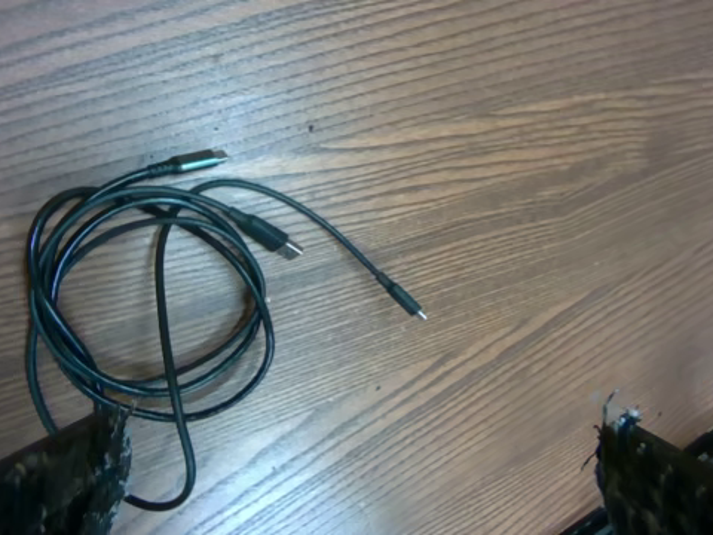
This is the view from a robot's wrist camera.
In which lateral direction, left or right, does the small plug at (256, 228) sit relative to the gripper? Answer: left
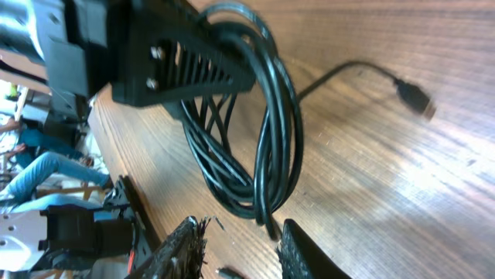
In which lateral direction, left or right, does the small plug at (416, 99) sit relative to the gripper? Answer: right
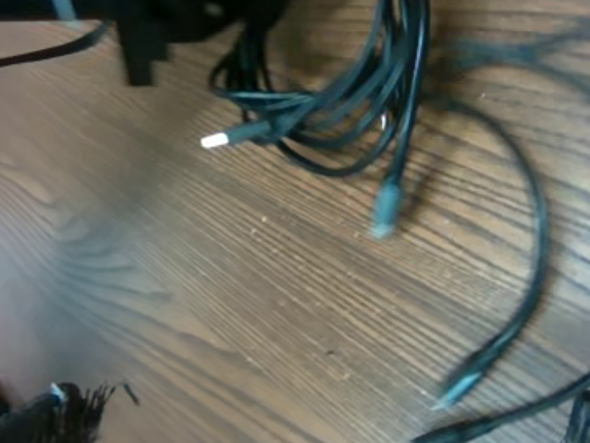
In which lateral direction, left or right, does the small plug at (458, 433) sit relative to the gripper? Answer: right
